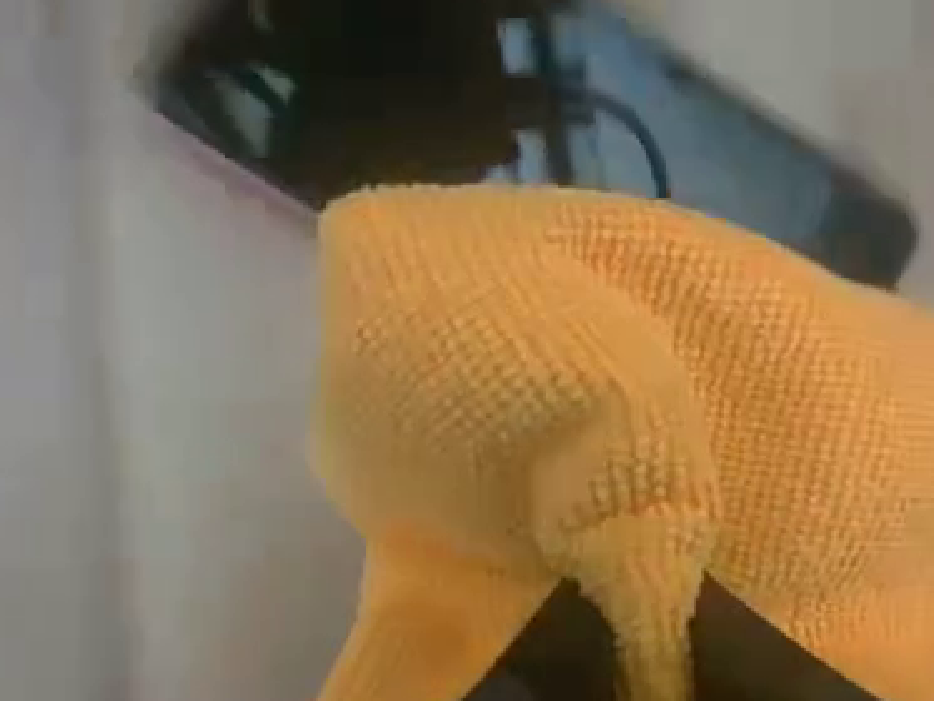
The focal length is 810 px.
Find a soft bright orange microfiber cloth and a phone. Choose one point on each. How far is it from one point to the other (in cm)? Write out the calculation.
Soft bright orange microfiber cloth: at (637, 411), depth ≈ 8.9 cm
Phone: at (349, 93), depth ≈ 16.1 cm
Difference in the image plane ≈ 8.4 cm
Depth difference = 16.1 − 8.9 = 7.2 cm
Straight-line distance = √(difference in the image plane² + depth difference²) = √(8.4² + 7.2²) = 11.1 cm
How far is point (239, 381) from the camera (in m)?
0.15
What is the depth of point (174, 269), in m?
0.15
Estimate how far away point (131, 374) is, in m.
0.15
